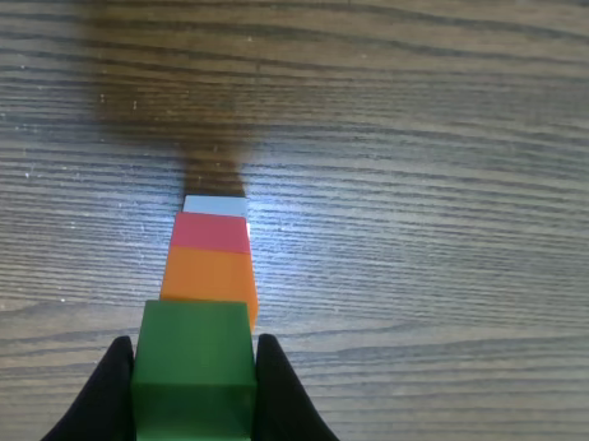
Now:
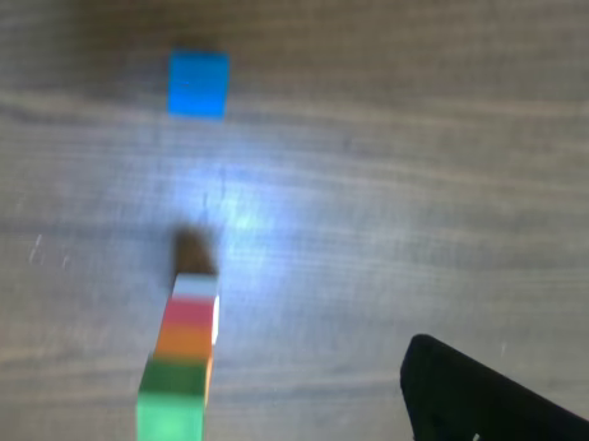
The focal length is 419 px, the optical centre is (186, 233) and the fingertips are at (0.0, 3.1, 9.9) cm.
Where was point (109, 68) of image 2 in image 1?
out of view
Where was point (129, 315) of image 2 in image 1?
[120, 254]
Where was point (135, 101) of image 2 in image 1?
out of view
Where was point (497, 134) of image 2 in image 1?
out of view
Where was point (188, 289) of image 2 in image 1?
[205, 207]
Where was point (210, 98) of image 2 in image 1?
out of view
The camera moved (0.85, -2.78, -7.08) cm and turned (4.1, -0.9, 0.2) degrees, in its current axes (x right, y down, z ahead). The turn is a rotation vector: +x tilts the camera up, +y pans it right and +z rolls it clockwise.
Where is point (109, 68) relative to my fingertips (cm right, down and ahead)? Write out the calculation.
In image 1: out of view, so can't triangulate
Depth: about 21.4 cm
Right of the camera = (x - centre x) * depth / focal length = (109 - 186) * 21.4 / 419 = -3.9 cm
Down from the camera = (y - centre y) * depth / focal length = (68 - 233) * 21.4 / 419 = -8.4 cm
Offset = (right, down, depth) - fingertips = (-3.9, -8.4, 21.4) - (0.0, 3.1, 9.9) = (-3.9, -11.5, 11.5) cm
Would closing now pinch that exact spot? no
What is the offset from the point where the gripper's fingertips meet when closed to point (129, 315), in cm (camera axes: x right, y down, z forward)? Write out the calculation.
In image 1: (120, 254)
Lens distortion: small
With the camera's turn undone = (120, 254) rotated by (-4.1, 0.9, -0.2) degrees = (126, 284)
Shift in y = 284 - 315 = -31 px
Pixels from centre = 284 - 233 = 51 px
Depth = (focal length * move down - pixels from centre * move ahead) / shift = (419 * (-2.78) - 51 * (-7.08)) / (-31) = (-1164.82 - (-361.08)) / (-31) = -803.74 / (-31) = 25.9 cm
Right of the camera = (x - centre x) * depth / focal length = (129 - 186) * 25.9 / 419 = -3.5 cm
Down from the camera = (y - centre y) * depth / focal length = (315 - 233) * 25.9 / 419 = 5.1 cm
Offset = (right, down, depth) - fingertips = (-3.5, 5.1, 25.9) - (0.0, 3.1, 9.9) = (-3.5, 2.0, 16.0) cm
Would closing now pinch that exact spot? no
